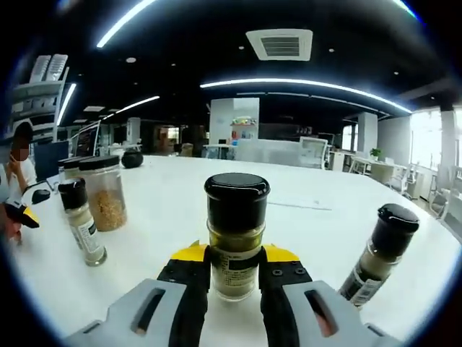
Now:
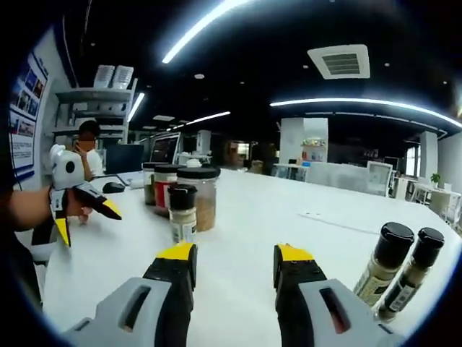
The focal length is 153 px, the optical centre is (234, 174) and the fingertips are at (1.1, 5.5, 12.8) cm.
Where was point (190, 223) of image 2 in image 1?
[85, 223]
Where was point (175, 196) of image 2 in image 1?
[68, 193]
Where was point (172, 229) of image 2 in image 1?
[74, 233]
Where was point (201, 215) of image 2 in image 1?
[107, 211]
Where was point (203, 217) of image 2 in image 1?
[111, 214]
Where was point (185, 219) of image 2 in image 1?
[79, 219]
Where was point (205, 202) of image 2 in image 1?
[110, 196]
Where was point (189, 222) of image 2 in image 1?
[85, 223]
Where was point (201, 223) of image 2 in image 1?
[109, 221]
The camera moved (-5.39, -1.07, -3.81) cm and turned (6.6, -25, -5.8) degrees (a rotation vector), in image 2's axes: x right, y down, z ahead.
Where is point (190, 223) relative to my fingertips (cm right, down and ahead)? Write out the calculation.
Match in image 1: (85, 223)
Lens distortion: too large to triangulate
Depth ≈ 19.3 cm
Right of the camera ≈ -6.0 cm
Down from the camera ≈ 6.6 cm
Offset = (right, down, depth) − fingertips = (-6.0, 6.6, 19.3) − (1.1, 5.5, 12.8) = (-7.1, 1.1, 6.5) cm
Between the fingers? no
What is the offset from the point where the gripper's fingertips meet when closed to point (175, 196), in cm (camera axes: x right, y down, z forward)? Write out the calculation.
Match in image 1: (68, 193)
Lens distortion: too large to triangulate
Depth ≈ 18.7 cm
Right of the camera ≈ -7.7 cm
Down from the camera ≈ 2.9 cm
Offset = (right, down, depth) − fingertips = (-7.7, 2.9, 18.7) − (1.1, 5.5, 12.8) = (-8.8, -2.6, 5.9) cm
Between the fingers? no
